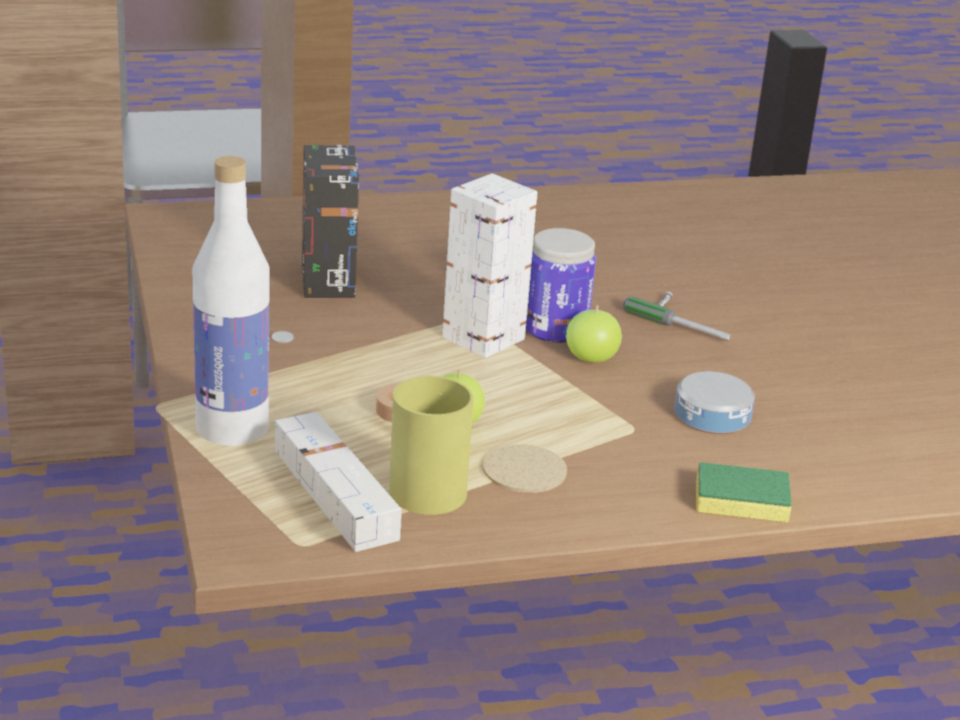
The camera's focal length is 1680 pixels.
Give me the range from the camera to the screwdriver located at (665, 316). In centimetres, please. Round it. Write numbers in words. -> two hundred three centimetres
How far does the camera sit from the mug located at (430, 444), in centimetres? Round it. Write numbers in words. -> one hundred sixty-two centimetres
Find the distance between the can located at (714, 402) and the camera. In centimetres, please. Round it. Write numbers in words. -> one hundred eighty-two centimetres
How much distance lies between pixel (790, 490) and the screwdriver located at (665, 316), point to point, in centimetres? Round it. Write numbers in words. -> forty centimetres
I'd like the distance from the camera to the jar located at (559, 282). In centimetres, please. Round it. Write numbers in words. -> one hundred ninety-four centimetres
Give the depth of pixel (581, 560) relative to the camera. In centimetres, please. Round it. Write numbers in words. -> one hundred sixty-two centimetres
